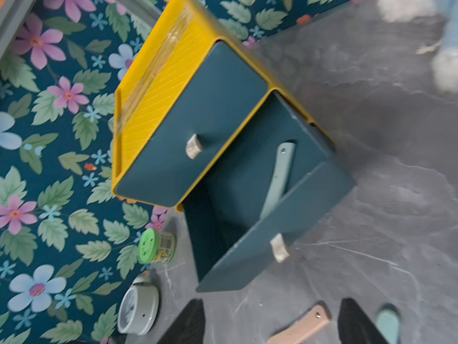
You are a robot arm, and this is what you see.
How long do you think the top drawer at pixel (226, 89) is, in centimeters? 17.5
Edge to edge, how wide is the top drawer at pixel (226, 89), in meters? 0.068
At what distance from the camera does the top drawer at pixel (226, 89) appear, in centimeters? 22.9
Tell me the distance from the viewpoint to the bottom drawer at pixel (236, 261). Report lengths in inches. 9.8
